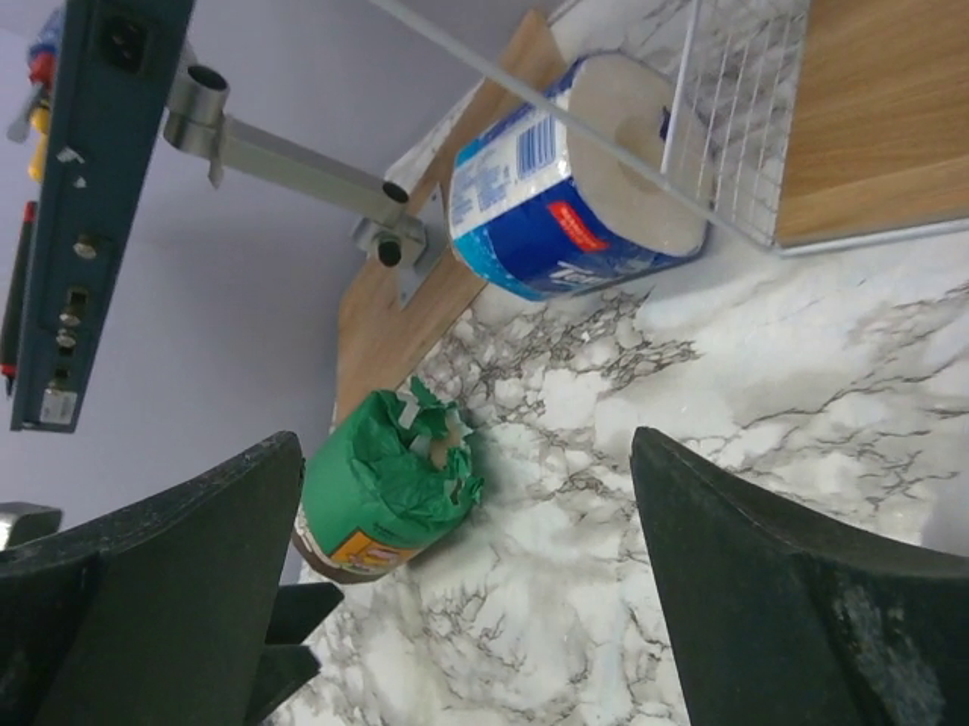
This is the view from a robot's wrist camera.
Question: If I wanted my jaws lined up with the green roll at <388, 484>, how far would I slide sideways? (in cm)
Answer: It's 6.0 cm to the left.

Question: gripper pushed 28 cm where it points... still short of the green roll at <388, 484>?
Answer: no

